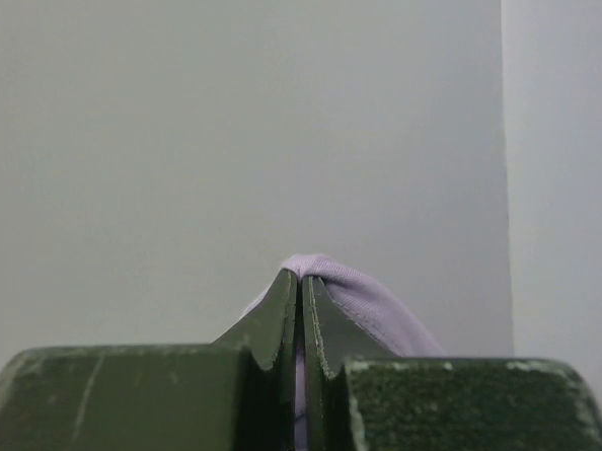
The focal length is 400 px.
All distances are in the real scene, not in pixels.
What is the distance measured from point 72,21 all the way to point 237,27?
5.82 inches

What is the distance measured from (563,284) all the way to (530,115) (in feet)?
0.545

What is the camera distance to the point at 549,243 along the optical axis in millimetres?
383

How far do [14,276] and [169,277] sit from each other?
16.1 centimetres

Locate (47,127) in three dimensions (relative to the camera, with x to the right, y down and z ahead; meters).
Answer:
(-0.244, -0.094, 0.382)

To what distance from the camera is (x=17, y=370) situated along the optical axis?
34 millimetres

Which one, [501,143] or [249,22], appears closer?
[249,22]

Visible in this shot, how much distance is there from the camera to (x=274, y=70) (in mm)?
381

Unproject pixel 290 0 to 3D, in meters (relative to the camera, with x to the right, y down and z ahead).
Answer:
(-0.010, -0.207, 0.368)

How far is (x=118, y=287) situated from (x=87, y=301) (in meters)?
0.038

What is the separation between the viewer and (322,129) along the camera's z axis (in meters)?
0.398

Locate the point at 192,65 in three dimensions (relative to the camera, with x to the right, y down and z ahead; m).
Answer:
(-0.102, -0.150, 0.375)

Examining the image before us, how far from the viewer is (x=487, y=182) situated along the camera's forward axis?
0.422 metres

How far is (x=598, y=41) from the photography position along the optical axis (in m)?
0.314

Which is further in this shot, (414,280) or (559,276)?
(414,280)

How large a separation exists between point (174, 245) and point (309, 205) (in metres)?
0.147

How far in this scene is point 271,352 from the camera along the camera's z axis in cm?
7.7

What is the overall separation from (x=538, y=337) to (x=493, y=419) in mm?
469

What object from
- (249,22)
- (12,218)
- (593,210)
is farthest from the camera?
(12,218)

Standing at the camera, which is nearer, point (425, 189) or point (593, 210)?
point (593, 210)

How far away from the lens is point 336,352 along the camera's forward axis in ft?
0.254

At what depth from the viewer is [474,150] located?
0.413 metres

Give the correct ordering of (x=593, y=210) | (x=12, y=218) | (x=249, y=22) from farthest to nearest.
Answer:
(x=12, y=218) → (x=249, y=22) → (x=593, y=210)
